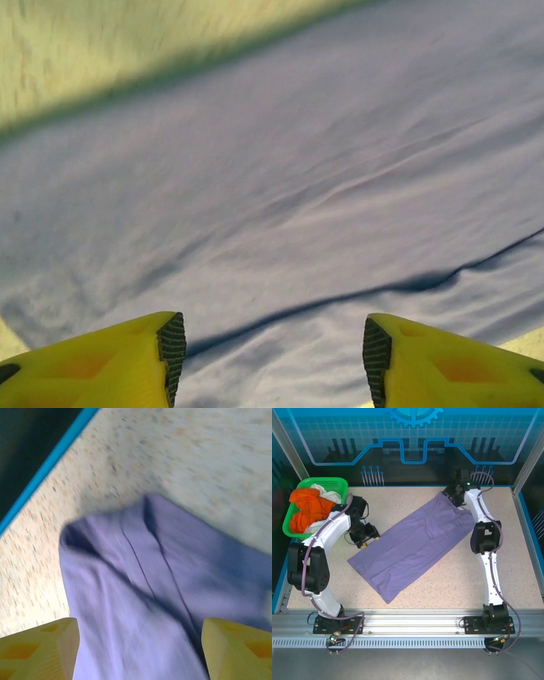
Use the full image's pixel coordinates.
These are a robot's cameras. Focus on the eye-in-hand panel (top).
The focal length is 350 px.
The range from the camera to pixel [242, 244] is 19.6 centimeters.
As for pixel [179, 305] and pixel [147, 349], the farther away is pixel [179, 305].
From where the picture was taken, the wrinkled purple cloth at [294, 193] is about 19.0 centimeters away.
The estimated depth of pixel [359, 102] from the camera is 17.6 centimeters.
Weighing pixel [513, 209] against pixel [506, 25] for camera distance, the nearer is pixel [506, 25].
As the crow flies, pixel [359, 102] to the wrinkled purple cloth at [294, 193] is 5.8 centimeters.
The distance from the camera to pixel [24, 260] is 16.6 centimeters.
